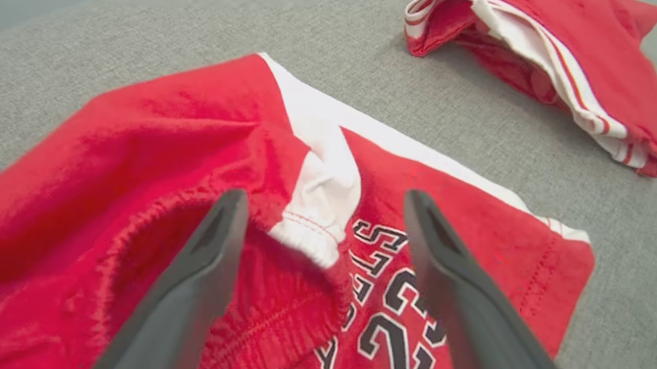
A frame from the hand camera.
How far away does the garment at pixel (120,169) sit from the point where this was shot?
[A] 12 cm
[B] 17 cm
A
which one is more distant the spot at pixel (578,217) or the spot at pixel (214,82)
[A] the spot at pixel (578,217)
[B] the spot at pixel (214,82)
A
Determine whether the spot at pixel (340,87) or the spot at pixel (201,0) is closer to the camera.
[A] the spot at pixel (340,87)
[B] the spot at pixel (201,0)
A
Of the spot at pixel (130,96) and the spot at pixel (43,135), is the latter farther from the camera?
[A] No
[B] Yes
B
